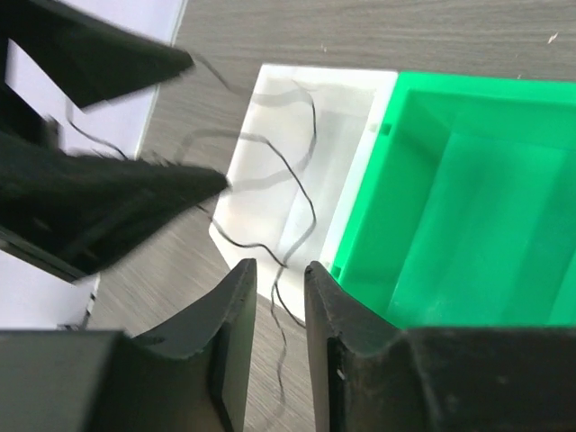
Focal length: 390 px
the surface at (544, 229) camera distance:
23 centimetres.
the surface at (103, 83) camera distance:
23 centimetres.
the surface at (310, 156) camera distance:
36 centimetres.
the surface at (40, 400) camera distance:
3 centimetres.
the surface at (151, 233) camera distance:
19 centimetres.
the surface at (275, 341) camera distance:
36 centimetres.
